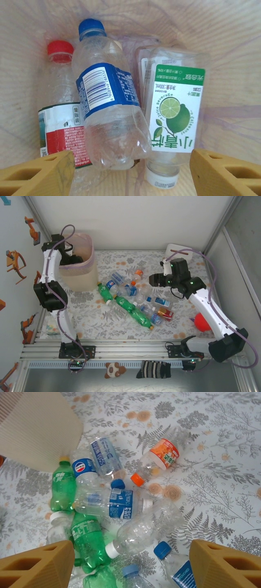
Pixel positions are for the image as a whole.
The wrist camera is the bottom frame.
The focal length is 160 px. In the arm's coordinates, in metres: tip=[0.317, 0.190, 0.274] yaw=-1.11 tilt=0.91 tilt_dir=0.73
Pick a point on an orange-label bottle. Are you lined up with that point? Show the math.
Orange-label bottle: at (161, 457)
Where the gripper would land, going straight down: (170, 555)
Offset right in the image ~ 0.001 m
Offset up in the image ~ 0.188 m
Image right, in the arm's axes = (cos(yaw), sin(yaw)) = (cos(-1.11), sin(-1.11)) = (0.445, -0.896)
Image up, in the arm's axes = (-sin(yaw), cos(yaw)) = (0.896, 0.445)
Move = offset right * image right + offset up * image up = 0.001 * (0.445, -0.896) + 0.188 * (0.896, 0.445) = (0.169, 0.083) m
Target = tip + move = (0.317, 0.190) + (0.169, 0.083) = (0.486, 0.273) m
Distance to move = sqrt(0.169**2 + 0.083**2) = 0.188 m
Lined up (within 0.02 m)? 0.188 >= 0.02, so no
